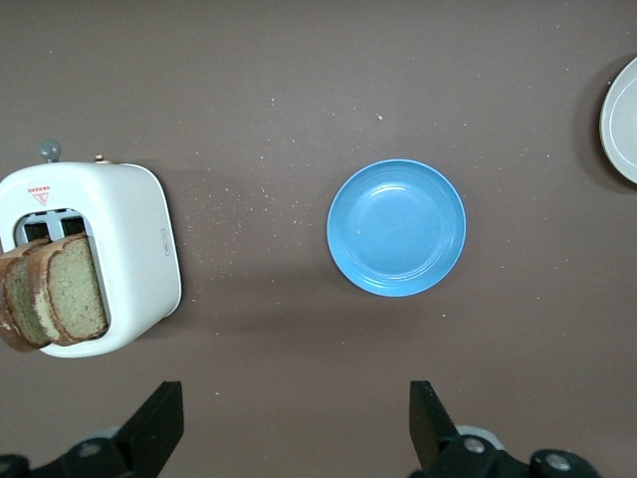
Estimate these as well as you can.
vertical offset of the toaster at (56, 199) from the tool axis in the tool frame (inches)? Shift 3.4 in up.
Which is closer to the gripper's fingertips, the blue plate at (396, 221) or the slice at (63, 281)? The slice sits closer.
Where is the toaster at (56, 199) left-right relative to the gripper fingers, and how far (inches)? Close to 10.9 in left.
